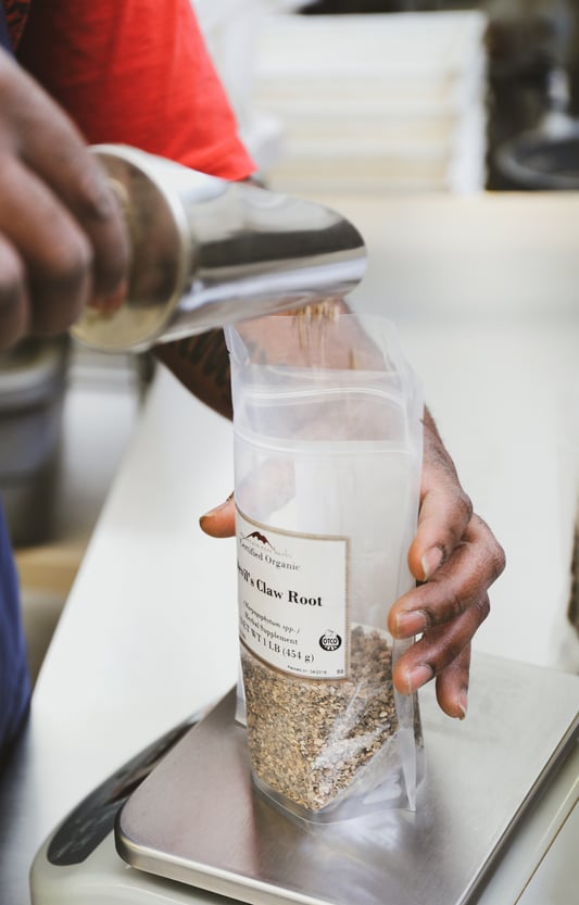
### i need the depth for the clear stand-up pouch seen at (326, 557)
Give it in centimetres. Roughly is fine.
Approx. 90 centimeters

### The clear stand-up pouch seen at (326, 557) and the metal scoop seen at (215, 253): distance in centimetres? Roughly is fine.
Approx. 21 centimeters

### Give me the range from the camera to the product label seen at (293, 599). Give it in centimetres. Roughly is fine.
Approx. 91 centimeters

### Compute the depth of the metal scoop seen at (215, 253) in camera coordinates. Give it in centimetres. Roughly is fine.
Approx. 76 centimeters

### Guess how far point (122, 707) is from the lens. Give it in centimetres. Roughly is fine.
Approx. 131 centimeters

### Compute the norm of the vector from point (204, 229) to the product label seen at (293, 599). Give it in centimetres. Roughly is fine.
Approx. 24 centimeters

